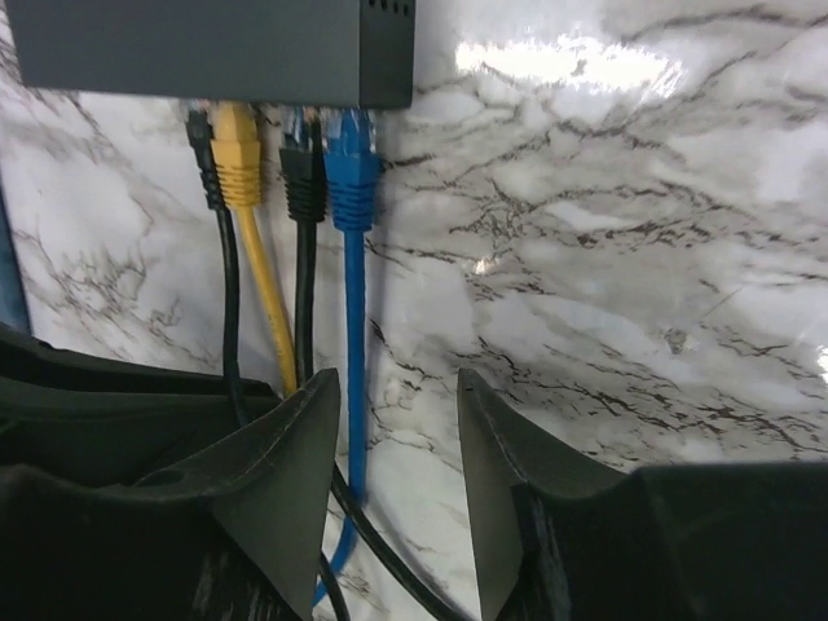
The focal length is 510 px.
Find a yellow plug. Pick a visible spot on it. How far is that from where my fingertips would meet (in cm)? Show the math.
Where the fingertips would meet: pixel (396, 380), depth ≈ 14.9 cm
Yellow plug: pixel (237, 149), depth ≈ 16.1 cm
Forward = object depth - fingertip depth = 16.1 - 14.9 = 1.2 cm
Right of the fingertips ≈ -5.1 cm
Down from the fingertips ≈ -7.2 cm
Straight-line distance = √(forward² + right² + down²) = √(1.2² + (-5.1)² + (-7.2)²) = 8.9 cm
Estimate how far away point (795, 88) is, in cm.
9.9
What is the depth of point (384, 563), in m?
0.199
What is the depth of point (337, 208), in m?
0.146
